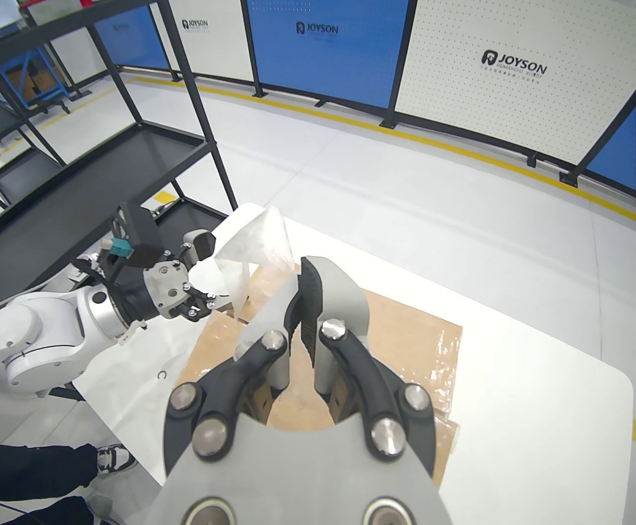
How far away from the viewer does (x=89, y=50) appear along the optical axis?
8.571 feet

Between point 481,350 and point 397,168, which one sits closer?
point 481,350

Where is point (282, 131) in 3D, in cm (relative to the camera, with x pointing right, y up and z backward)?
(-22.5, 119.2, -210.3)

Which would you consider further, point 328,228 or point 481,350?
point 328,228

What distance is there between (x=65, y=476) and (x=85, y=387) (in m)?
0.53

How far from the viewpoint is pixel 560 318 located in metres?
1.08

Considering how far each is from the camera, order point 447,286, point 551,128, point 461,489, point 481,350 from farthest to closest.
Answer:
point 551,128 > point 447,286 > point 481,350 > point 461,489

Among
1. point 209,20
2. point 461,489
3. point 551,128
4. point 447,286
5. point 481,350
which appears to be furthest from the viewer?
point 209,20

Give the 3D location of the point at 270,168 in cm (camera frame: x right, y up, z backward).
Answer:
(-28.9, 71.8, -179.8)

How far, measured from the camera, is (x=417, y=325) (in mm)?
317

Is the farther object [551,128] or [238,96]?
[238,96]

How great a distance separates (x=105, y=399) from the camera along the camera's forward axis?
424 mm

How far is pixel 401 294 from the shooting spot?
1.691 feet

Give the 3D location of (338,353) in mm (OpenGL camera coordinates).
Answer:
(10, -29, -79)

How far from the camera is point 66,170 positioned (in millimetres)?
635

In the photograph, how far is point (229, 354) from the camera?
301 millimetres

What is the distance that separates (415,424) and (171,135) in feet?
2.97

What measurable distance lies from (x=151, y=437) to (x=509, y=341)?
0.68 m

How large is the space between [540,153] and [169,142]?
245.8 centimetres

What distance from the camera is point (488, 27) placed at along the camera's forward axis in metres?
1.31

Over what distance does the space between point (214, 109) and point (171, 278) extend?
275.0 cm

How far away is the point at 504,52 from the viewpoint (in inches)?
53.74

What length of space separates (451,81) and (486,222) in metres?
1.14
